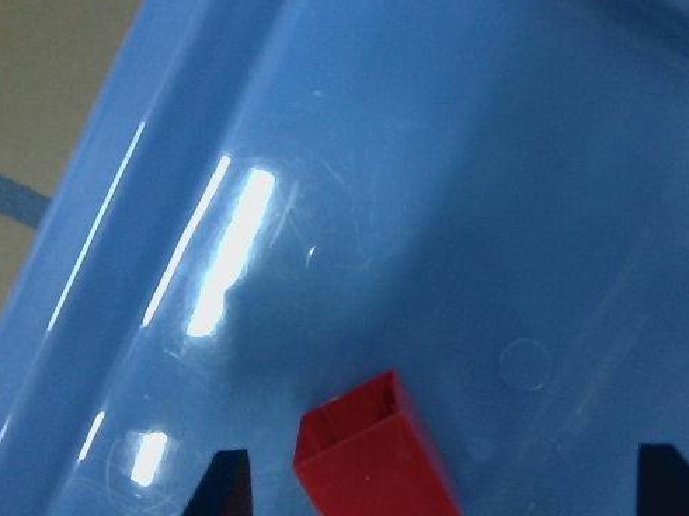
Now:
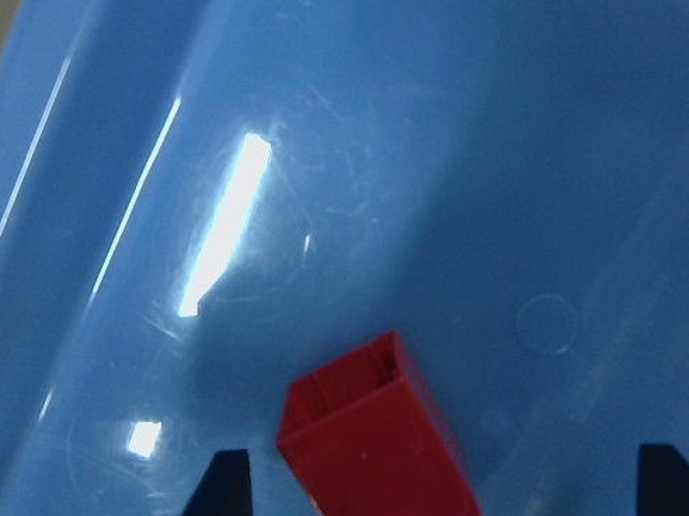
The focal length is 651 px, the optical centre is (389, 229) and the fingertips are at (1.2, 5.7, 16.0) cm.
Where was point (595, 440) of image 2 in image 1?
[571, 469]
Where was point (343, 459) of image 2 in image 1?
[350, 482]
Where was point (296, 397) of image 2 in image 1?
[308, 427]
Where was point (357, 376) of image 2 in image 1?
[360, 410]
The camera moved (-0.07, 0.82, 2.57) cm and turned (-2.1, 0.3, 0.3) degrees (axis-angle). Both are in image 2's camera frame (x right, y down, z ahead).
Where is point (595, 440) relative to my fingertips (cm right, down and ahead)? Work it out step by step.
In image 1: (571, 469)
Lens distortion: small
With the camera's turn undone = (571, 469) rotated by (2.1, -0.3, -0.3) degrees = (566, 441)
Shift in x = 566 - 595 = -29 px
Pixels from centre = 566 - 389 = 177 px
Depth = (focal length * move right - pixels from centre * move ahead) / shift = (651 * (-0.07) - 177 * 2.57) / (-29) = (-45.57 - 454.89) / (-29) = -500.46 / (-29) = 17.3 cm
Right of the camera = (x - centre x) * depth / focal length = (595 - 389) * 17.3 / 651 = 5.5 cm
Down from the camera = (y - centre y) * depth / focal length = (440 - 229) * 17.3 / 651 = 5.6 cm
From the fingertips = (right, down, depth) - fingertips = (5.5, 5.6, 17.3) - (1.2, 5.7, 16.0) = (4.3, -0.1, 1.3) cm
Is that point where the fingertips would close? maybe
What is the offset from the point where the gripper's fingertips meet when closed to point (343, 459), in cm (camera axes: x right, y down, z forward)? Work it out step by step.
In image 1: (350, 482)
Lens distortion: small
With the camera's turn undone = (350, 482) rotated by (2.1, -0.3, -0.3) degrees = (348, 455)
Shift in x = 348 - 343 = 5 px, too small to triangulate
Estimated depth ≈ 13.8 cm
Right of the camera = (x - centre x) * depth / focal length = (343 - 389) * 13.8 / 651 = -1.0 cm
Down from the camera = (y - centre y) * depth / focal length = (459 - 229) * 13.8 / 651 = 4.9 cm
From the fingertips = (right, down, depth) - fingertips = (-1.0, 4.9, 13.8) - (1.2, 5.7, 16.0) = (-2.2, -0.8, -2.2) cm
Is that point where the fingertips would close? maybe
